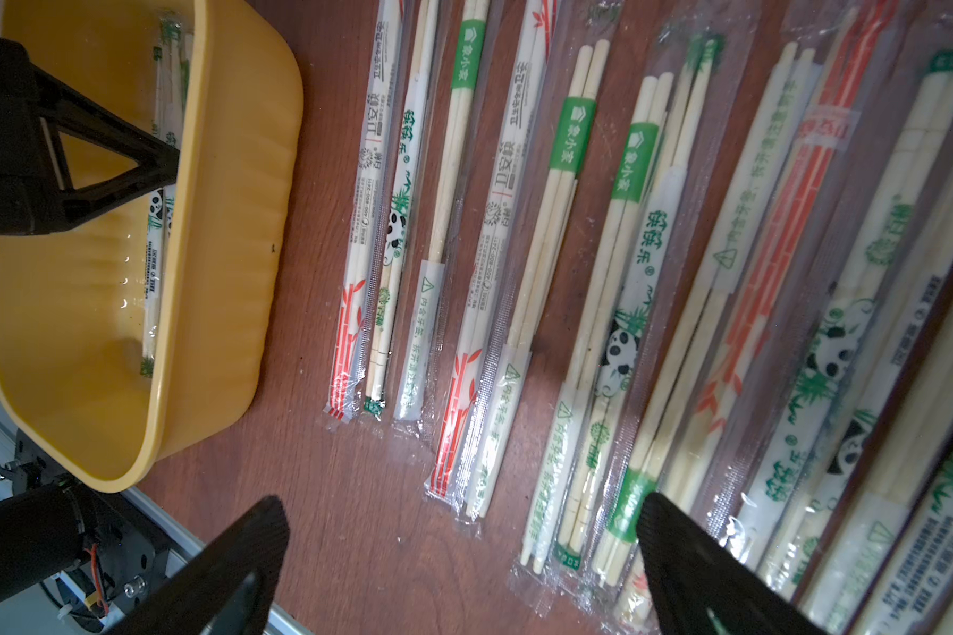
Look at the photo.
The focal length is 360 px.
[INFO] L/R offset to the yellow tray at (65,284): left: 26 centimeters
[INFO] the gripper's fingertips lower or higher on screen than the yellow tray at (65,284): lower
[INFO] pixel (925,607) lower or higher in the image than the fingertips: lower
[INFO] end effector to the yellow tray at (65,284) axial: 15 centimeters
